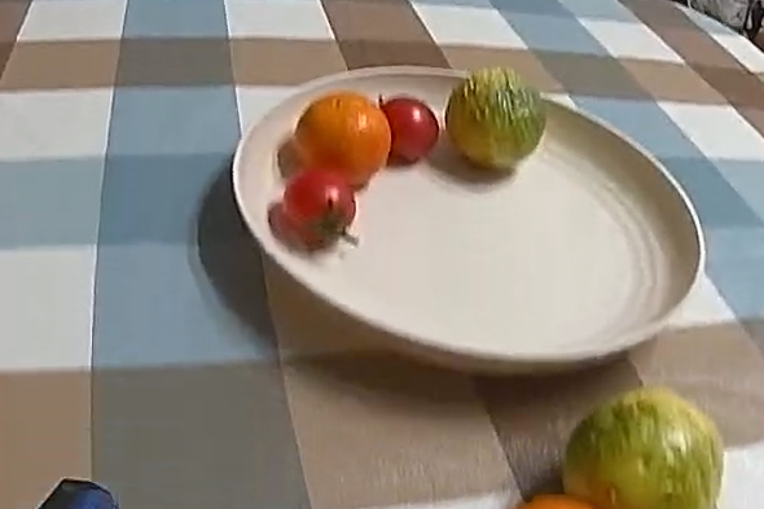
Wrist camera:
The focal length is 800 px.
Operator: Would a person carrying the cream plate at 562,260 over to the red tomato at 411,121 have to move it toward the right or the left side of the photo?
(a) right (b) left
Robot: b
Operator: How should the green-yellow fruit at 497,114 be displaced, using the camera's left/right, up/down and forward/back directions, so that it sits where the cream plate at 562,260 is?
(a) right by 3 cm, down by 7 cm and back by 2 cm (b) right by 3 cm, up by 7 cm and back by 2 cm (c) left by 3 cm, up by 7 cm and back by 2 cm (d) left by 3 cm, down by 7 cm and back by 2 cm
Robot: a
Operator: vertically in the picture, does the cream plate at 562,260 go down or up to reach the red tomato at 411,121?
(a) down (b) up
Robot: b
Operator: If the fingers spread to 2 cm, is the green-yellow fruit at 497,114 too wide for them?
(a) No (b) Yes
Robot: b
